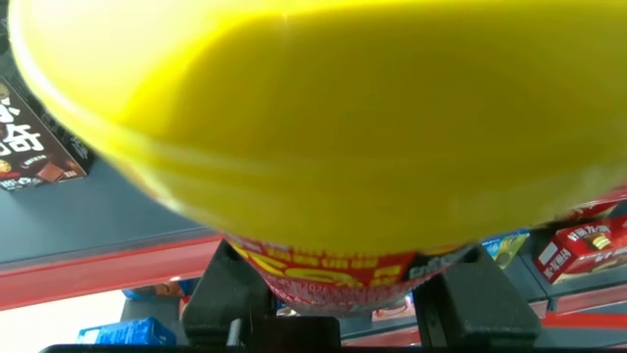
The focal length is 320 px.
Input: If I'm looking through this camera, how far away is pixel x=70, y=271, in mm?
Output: about 296 millimeters
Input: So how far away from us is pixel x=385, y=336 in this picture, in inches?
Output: about 23.9 inches
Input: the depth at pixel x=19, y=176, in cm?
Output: about 35.9 centimeters
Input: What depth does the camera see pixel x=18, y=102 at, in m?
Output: about 0.298 meters
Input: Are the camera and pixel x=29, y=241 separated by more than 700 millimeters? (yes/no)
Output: no
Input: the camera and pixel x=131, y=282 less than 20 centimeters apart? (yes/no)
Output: no
